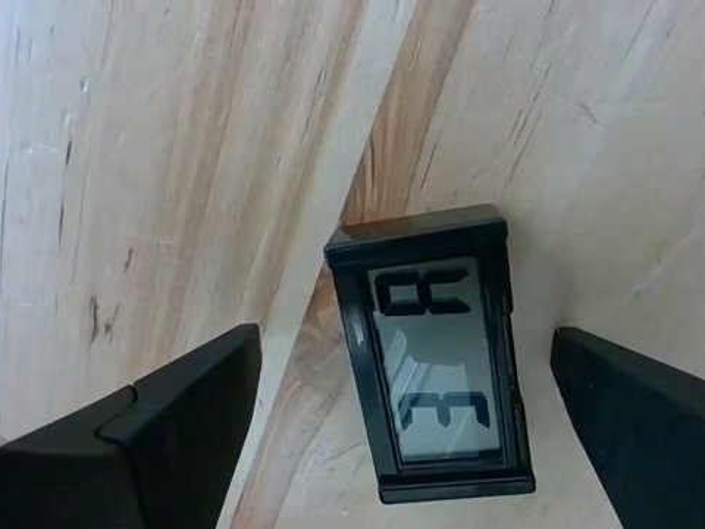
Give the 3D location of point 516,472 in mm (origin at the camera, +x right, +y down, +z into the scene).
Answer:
(34, 43, 98)

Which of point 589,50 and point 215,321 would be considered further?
point 215,321

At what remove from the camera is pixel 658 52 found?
8.2 centimetres

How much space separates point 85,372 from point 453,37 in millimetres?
120

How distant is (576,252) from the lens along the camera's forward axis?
0.312ft

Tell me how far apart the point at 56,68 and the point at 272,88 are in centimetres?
4.7

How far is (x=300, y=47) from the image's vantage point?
9.2 cm

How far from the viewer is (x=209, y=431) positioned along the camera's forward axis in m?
0.08

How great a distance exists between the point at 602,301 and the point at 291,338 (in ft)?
0.23

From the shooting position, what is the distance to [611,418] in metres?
0.08

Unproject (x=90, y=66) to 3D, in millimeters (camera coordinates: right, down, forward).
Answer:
(-55, -41, 100)

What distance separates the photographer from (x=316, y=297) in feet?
0.35

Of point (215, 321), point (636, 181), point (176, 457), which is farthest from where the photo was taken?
point (215, 321)

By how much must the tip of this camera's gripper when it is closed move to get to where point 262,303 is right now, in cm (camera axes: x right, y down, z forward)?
(-3.4, -1.1, 0.2)

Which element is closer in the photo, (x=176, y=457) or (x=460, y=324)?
(x=176, y=457)

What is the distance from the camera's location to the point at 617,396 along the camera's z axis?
0.266ft

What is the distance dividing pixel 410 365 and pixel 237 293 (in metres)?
0.04

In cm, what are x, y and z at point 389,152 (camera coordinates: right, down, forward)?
(0.8, -2.2, 9.5)

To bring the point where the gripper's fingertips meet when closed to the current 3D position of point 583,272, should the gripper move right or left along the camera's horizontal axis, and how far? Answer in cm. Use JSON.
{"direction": "right", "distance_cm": 3.5}

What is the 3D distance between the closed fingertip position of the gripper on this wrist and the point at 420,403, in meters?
0.01

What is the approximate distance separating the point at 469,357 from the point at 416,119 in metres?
0.05

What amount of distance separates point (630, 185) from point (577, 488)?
7.3 centimetres

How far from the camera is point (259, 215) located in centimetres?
10.4

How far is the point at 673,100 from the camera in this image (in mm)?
84

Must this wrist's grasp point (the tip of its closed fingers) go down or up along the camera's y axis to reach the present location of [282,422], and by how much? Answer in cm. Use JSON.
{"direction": "down", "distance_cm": 2.0}

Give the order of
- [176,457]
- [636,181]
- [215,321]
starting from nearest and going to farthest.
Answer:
[176,457] → [636,181] → [215,321]

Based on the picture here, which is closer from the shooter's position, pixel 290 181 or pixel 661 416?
pixel 661 416
